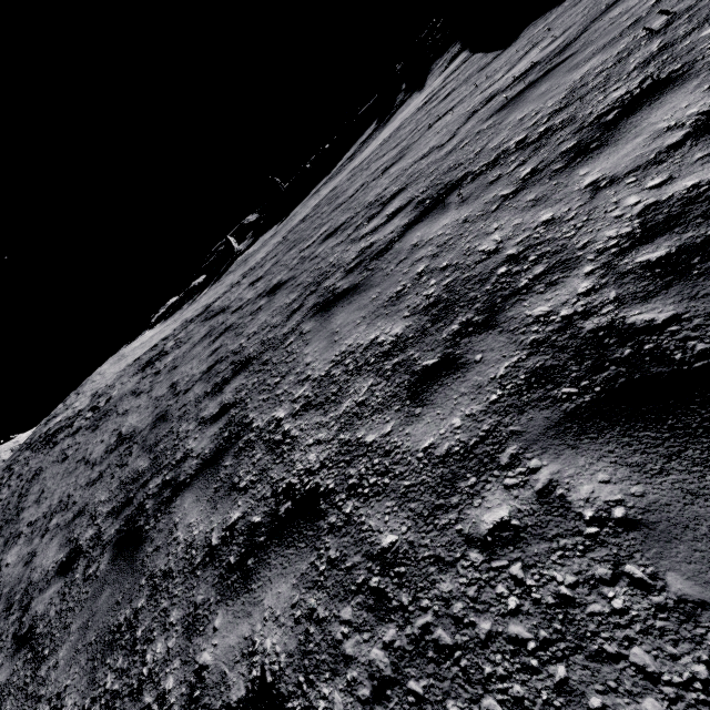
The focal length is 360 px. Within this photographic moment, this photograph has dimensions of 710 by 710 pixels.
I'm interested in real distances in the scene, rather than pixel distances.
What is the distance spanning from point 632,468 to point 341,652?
1.46 metres

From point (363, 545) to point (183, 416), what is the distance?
19.5 feet

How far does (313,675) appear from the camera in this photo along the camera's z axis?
5.38 ft

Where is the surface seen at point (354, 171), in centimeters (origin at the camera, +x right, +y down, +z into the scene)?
(-2, -803, 1553)

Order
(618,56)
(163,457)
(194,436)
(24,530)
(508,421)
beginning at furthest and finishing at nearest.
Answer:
(24,530) > (163,457) > (194,436) > (618,56) > (508,421)

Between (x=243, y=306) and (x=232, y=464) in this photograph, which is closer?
(x=232, y=464)

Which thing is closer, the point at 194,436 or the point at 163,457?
the point at 194,436

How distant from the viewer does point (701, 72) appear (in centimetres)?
250

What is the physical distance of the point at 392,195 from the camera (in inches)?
263

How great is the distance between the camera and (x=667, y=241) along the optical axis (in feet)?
5.81

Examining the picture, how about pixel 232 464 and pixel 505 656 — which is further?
pixel 232 464

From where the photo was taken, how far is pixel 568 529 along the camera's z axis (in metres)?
1.29

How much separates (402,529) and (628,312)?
151 centimetres

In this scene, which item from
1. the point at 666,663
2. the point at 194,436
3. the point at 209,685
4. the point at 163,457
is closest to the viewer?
the point at 666,663

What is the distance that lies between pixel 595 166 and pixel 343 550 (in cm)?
318

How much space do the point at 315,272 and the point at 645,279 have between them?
5.78 meters

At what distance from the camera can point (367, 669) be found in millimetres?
1484

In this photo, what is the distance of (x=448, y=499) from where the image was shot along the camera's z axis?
170 centimetres

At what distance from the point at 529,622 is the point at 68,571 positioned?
7.12 meters

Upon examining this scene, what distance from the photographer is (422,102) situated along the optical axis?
599 inches

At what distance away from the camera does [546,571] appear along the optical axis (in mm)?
1258

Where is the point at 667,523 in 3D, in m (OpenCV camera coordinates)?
(0.98, 0.53, 1.12)

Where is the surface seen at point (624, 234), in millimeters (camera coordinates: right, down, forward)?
(1517, -679, 2002)
